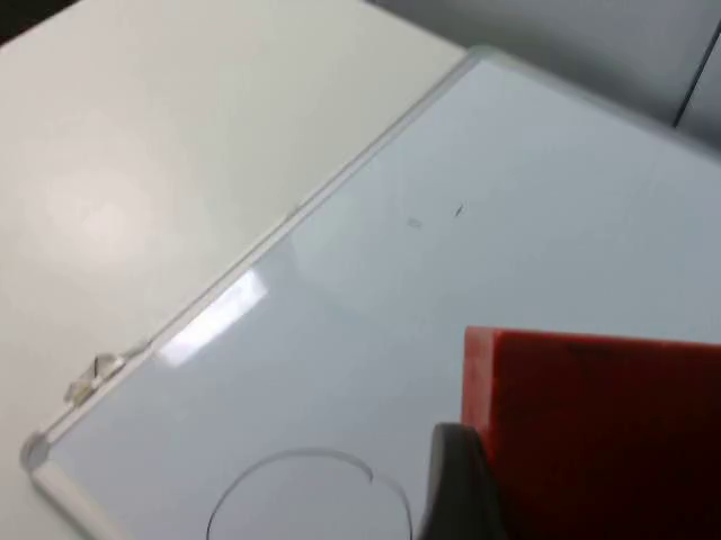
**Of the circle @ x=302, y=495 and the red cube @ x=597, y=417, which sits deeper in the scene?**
the circle

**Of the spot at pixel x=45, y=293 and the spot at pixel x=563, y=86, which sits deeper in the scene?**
the spot at pixel x=563, y=86

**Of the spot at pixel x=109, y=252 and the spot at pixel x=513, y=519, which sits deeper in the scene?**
the spot at pixel x=109, y=252

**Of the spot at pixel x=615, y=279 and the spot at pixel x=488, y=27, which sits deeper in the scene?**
the spot at pixel x=488, y=27

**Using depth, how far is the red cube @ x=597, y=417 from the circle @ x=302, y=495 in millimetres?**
roughly 397 millimeters

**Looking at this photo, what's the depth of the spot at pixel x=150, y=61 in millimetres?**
roughly 736 millimeters

